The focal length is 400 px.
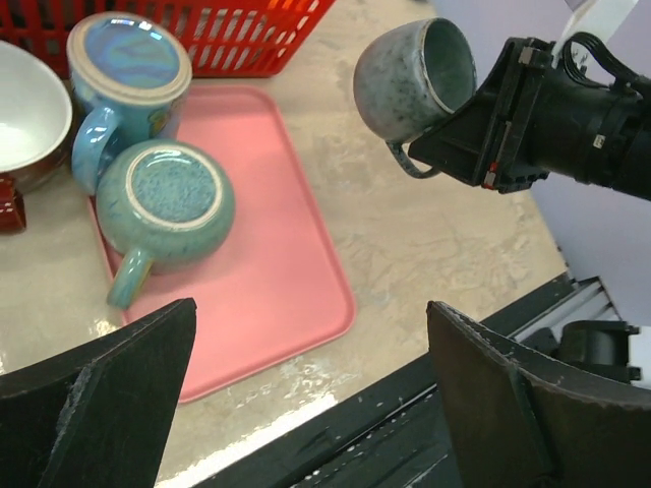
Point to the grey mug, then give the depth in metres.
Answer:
(412, 66), 0.303 metres

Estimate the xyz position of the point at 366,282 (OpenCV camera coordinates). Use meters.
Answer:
(0.040, 0.040, 0.458)

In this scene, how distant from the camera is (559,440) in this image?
6.5 cm

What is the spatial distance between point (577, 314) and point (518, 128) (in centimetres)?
48.6

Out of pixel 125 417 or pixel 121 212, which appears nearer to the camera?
pixel 125 417

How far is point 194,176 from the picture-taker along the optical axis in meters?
0.31

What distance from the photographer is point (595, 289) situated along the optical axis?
665 mm

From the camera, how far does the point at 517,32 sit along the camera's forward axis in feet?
2.22

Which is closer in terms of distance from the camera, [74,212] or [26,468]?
[26,468]

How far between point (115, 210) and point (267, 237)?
0.531 feet

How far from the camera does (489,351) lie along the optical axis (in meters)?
0.10

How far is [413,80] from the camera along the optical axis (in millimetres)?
305

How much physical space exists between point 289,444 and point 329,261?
7.32 inches

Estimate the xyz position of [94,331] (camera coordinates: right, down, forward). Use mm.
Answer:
(-192, 68, 316)

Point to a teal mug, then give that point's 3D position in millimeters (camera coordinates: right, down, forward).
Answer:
(163, 198), at (-125, -36, 291)

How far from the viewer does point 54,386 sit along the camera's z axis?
0.241 feet

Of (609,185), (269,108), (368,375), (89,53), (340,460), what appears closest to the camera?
(609,185)

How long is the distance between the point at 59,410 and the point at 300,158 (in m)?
0.43

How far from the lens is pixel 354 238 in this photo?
472mm
